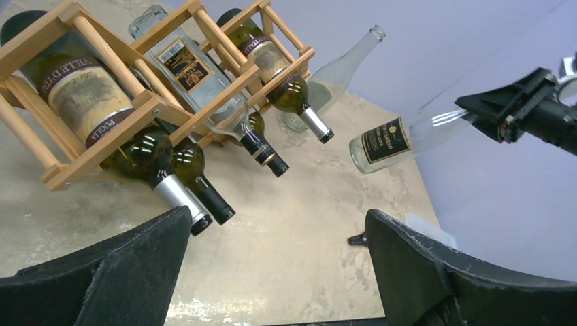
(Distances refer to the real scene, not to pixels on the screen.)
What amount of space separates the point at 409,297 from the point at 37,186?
477 millimetres

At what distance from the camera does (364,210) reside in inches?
29.29

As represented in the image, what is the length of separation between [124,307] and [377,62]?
0.98 metres

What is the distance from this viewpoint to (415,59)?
945 mm

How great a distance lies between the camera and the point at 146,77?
0.37m

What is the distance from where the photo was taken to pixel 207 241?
479mm

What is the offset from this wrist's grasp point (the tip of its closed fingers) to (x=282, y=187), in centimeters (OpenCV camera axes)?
(-1.4, 2.4, 48.1)

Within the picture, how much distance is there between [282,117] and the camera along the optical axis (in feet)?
2.44

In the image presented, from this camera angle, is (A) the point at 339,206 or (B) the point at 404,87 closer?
(A) the point at 339,206

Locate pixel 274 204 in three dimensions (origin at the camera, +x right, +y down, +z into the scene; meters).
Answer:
(-0.036, 0.081, 0.596)

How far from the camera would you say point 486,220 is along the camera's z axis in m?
0.86

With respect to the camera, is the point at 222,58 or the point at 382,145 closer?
the point at 222,58

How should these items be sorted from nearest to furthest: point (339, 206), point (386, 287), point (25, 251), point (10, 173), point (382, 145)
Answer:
point (386, 287)
point (25, 251)
point (10, 173)
point (382, 145)
point (339, 206)

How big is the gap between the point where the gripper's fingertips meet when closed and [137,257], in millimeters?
69

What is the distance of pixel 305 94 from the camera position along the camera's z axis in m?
0.54

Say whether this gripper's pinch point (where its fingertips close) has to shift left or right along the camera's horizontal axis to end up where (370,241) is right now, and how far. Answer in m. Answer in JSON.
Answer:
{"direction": "right", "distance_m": 0.044}

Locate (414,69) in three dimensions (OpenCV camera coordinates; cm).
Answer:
(40.9, -31.8, 98.1)

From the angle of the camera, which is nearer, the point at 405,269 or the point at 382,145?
the point at 405,269

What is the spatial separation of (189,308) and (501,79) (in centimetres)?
106.4

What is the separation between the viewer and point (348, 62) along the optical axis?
610 mm

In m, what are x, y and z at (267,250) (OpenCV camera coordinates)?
(-0.046, 0.158, 0.533)

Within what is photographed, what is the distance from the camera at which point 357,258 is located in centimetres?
65.0

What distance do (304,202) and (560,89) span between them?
1.557 feet

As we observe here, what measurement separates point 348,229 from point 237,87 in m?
0.44

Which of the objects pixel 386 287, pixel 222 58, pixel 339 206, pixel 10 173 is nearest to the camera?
pixel 386 287

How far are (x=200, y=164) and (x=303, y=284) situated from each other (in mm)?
294

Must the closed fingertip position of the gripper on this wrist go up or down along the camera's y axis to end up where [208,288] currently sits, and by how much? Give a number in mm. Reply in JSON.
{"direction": "down", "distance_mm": 164}
